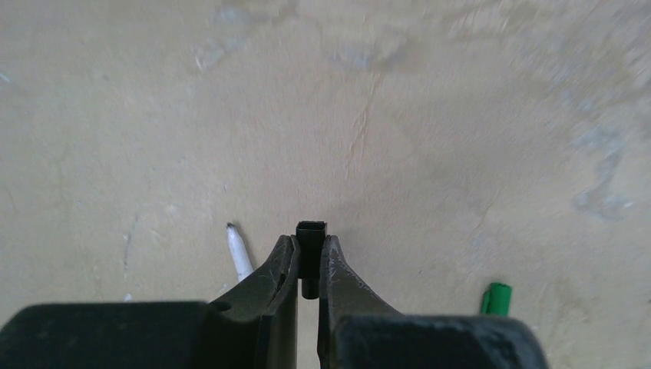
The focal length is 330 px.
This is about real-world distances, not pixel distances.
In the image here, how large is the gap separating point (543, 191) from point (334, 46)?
152mm

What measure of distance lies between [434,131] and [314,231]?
0.339 ft

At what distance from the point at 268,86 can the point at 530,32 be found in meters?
0.159

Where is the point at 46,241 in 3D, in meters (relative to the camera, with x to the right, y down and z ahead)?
(-0.161, 0.031, 0.186)

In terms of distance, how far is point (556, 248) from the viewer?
20.0cm

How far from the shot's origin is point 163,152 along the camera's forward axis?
187mm

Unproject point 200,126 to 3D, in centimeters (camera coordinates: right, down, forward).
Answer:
(-7.4, -3.5, 18.8)

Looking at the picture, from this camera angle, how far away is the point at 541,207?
19.9 cm

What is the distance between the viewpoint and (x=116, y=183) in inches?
7.35

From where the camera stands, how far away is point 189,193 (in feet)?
0.619

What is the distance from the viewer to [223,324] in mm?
40

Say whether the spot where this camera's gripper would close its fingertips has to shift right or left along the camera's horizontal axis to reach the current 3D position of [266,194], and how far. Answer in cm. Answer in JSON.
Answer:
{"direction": "left", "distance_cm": 2.9}

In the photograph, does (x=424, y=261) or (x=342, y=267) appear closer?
(x=342, y=267)

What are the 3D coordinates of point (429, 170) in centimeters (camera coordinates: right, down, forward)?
(5.9, -1.0, 19.5)

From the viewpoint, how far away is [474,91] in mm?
195

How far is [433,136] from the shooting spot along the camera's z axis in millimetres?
194

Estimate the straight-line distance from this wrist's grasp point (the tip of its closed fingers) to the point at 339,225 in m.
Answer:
0.047

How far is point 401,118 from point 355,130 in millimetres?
28

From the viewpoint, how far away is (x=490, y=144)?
196 mm

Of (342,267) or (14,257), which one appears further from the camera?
(14,257)

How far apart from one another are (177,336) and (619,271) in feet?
0.858

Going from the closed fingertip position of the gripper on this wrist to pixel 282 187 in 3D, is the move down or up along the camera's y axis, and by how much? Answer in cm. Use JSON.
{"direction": "up", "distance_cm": 2.4}

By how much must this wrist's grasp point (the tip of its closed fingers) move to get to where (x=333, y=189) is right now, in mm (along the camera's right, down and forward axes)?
(9, -23, 44)

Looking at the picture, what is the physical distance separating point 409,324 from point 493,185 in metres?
0.188

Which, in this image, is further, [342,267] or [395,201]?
[395,201]
